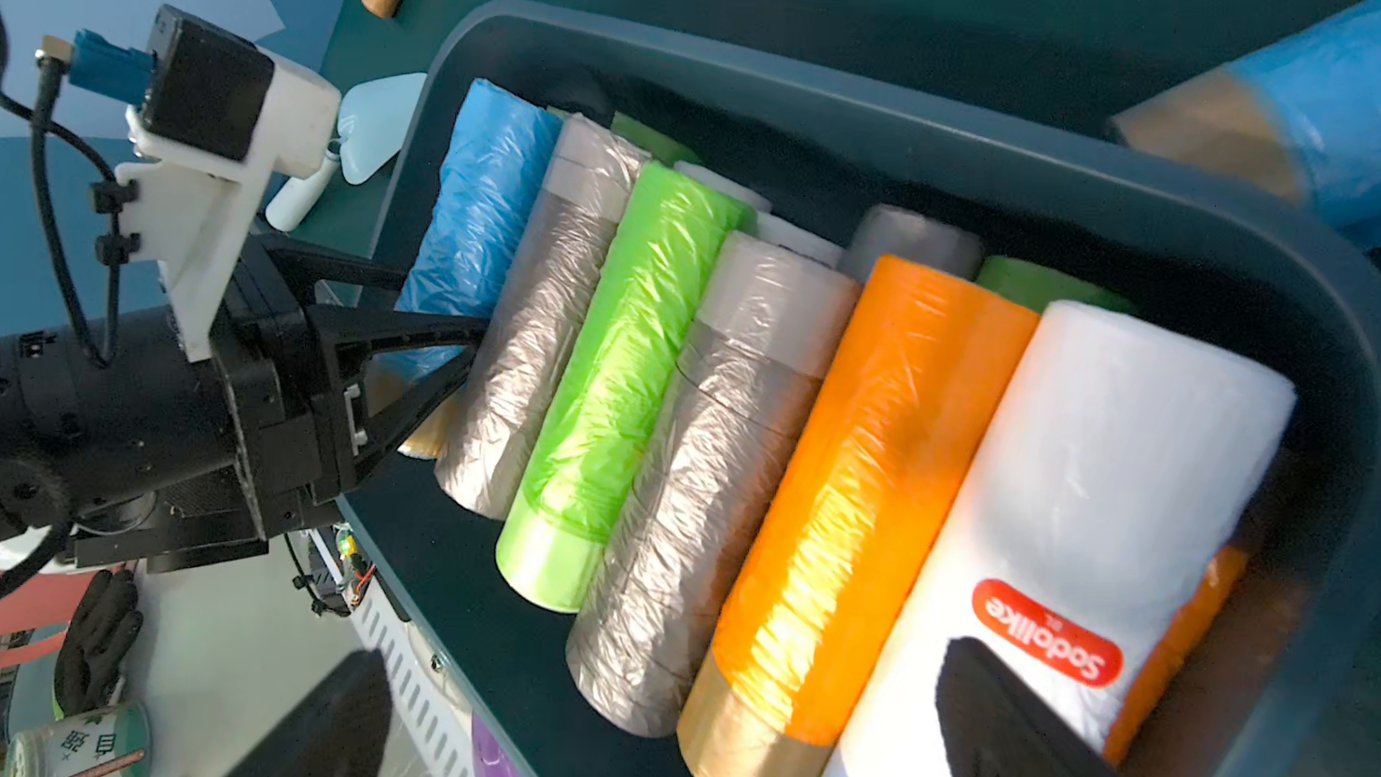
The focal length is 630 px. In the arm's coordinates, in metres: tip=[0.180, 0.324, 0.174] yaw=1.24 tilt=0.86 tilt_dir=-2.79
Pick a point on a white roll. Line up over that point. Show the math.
White roll: at (1136, 429)
Spot straight below the gripper: (845, 601)
Offset right in the picture ≈ 0.062 m
Offset up in the picture ≈ 0.040 m
Picture right, in the arm's axes = (cos(yaw), sin(yaw)) = (cos(1.24), sin(1.24)) = (0.325, 0.946)
Picture up, in the arm's axes = (-sin(yaw), cos(yaw)) = (-0.946, 0.325)
Move = offset right × picture right + offset up × picture up = 0.062 × (0.325, 0.946) + 0.040 × (-0.946, 0.325) = (-0.018, 0.072) m
Target = tip + move = (0.180, 0.324) + (-0.018, 0.072) = (0.162, 0.396) m
Length of the move = √((-0.018)² + 0.072²) = 0.074 m
Lined up before moving (within 0.02 m)? 0.074 ≥ 0.02, so no
